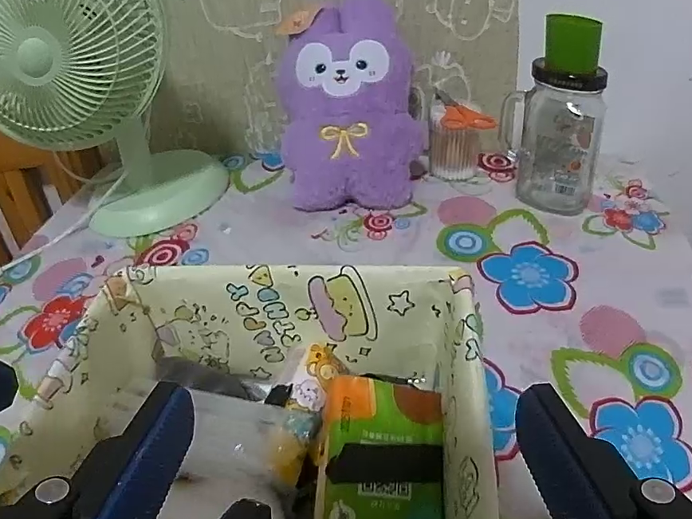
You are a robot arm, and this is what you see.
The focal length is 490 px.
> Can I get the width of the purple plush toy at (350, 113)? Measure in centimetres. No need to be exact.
12 centimetres.
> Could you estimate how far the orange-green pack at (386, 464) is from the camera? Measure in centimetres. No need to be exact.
19 centimetres.
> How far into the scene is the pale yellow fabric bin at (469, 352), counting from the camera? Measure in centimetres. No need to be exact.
20 centimetres.
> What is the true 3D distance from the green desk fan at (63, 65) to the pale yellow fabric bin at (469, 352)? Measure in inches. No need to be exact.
14 inches.
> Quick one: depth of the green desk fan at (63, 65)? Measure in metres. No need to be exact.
0.32 metres.
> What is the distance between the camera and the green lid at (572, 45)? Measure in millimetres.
360 millimetres.
